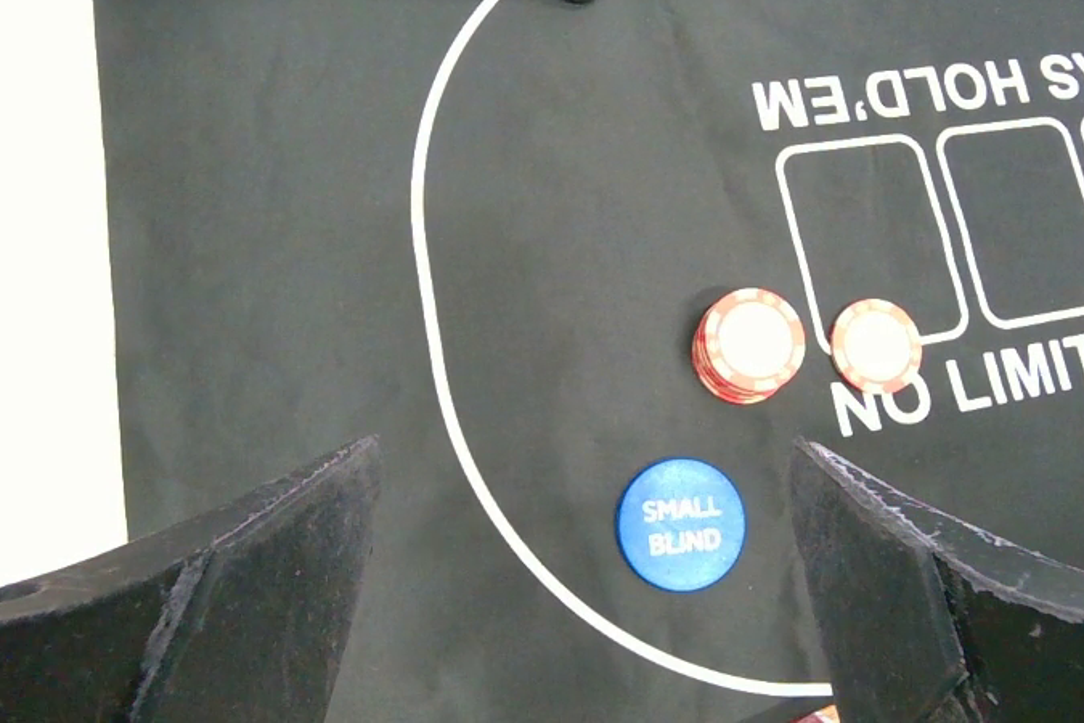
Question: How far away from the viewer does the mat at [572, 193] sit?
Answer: ~280 mm

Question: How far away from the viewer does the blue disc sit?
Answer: ~257 mm

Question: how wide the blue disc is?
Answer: ~49 mm

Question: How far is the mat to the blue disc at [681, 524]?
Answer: ~137 mm

